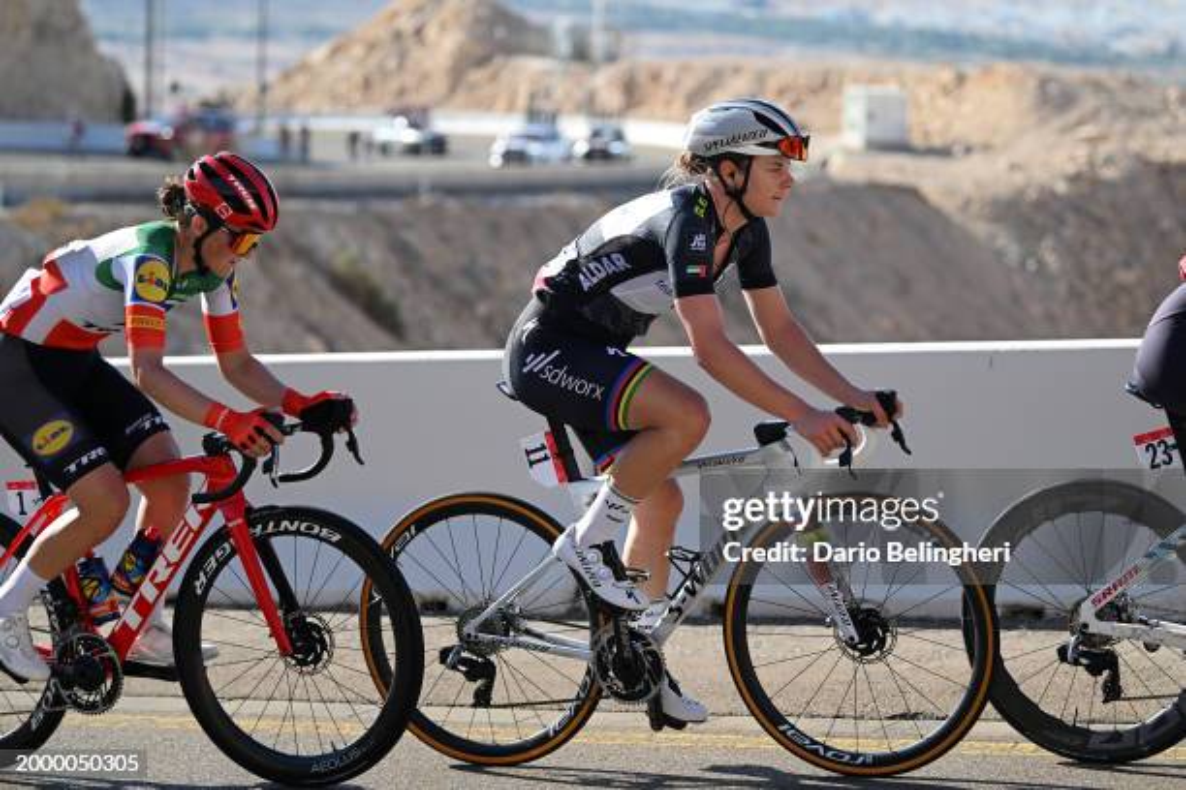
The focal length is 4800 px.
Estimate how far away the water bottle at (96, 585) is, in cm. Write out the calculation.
Opposite edges: (86, 556), (109, 622)
True size ≈ 19.4 cm
Apparent size = √((109 - 86)² + (622 - 556)²) = 70 px
Distance from the camera = focal length · true size / apparent size = 4800 · 19.4 / 70 = 1330.3 cm
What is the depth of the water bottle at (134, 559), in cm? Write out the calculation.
Opposite edges: (155, 529), (117, 594)
True size ≈ 20.6 cm
Apparent size = √((155 - 117)² + (594 - 529)²) = 75 px
Distance from the camera = focal length · true size / apparent size = 4800 · 20.6 / 75 = 1318.4 cm
